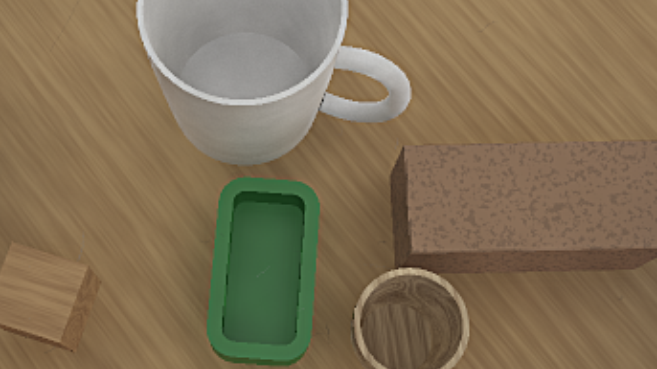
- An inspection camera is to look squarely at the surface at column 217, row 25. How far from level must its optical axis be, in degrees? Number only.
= 6
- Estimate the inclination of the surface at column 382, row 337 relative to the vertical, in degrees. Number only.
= 90
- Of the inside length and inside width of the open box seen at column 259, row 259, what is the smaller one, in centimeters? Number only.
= 3.4
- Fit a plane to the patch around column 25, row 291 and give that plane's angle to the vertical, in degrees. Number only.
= 90
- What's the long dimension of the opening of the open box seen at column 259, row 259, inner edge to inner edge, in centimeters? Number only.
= 7.3
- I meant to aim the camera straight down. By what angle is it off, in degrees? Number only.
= 18
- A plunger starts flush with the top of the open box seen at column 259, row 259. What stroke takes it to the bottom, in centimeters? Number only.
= 1.8
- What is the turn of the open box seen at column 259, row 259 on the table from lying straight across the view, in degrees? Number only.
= 87
